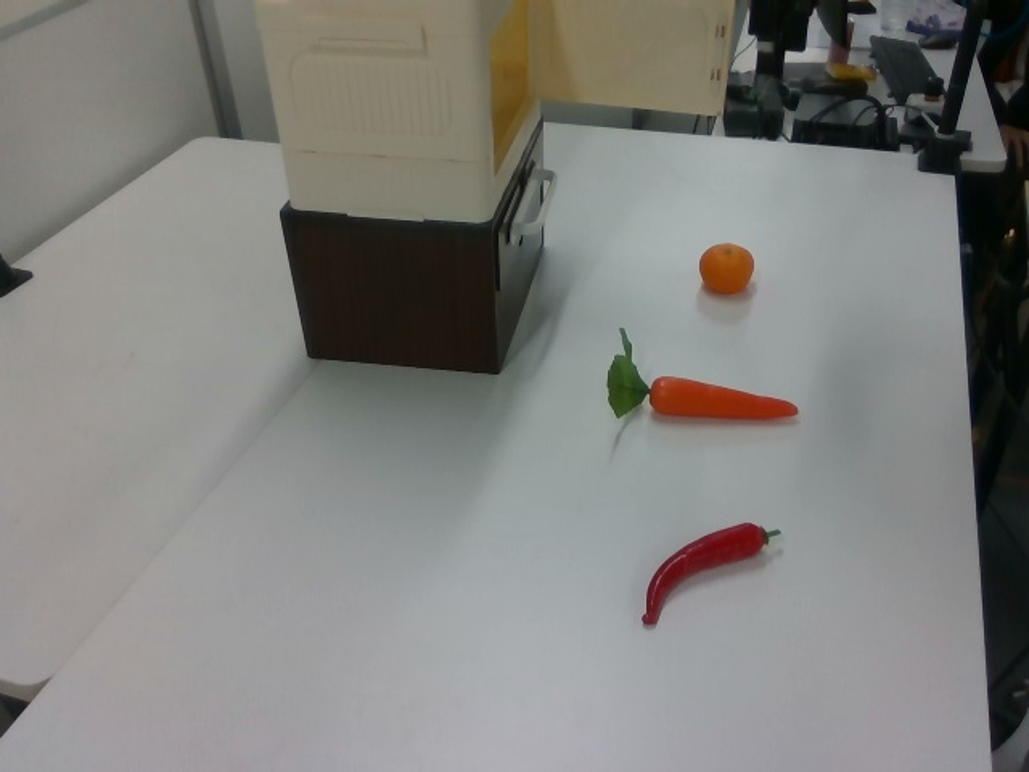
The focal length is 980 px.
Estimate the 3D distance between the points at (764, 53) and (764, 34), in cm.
3.1
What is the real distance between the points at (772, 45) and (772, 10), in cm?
4.6
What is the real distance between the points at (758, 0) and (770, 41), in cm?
4.9
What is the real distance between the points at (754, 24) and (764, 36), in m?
0.018
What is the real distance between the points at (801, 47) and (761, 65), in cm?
10.0
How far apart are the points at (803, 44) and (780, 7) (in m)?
0.088
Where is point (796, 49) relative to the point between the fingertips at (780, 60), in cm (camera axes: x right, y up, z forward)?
2.6, 2.2, 2.7
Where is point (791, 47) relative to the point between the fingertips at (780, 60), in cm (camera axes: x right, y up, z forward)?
2.1, 2.5, 2.9
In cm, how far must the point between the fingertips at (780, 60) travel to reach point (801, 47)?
4.4
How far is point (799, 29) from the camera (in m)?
1.119
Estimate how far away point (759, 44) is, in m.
1.051
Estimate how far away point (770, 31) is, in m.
1.023
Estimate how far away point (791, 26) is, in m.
1.122
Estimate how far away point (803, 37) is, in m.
1.121
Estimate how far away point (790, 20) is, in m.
1.119
